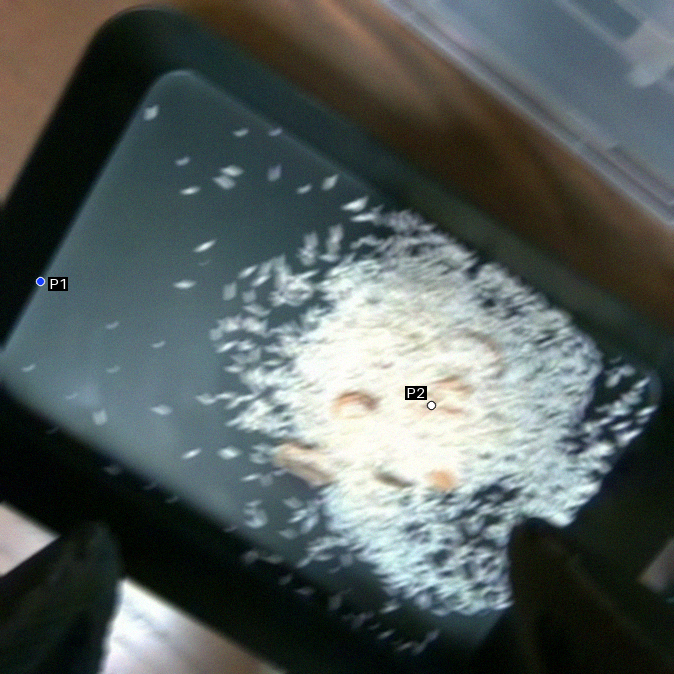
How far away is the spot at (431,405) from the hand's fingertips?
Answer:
Roughly 15.8 cm
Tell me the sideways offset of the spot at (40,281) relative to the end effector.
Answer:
Left 11.2 cm
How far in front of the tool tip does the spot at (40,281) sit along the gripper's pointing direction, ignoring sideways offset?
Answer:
Roughly 16.8 cm
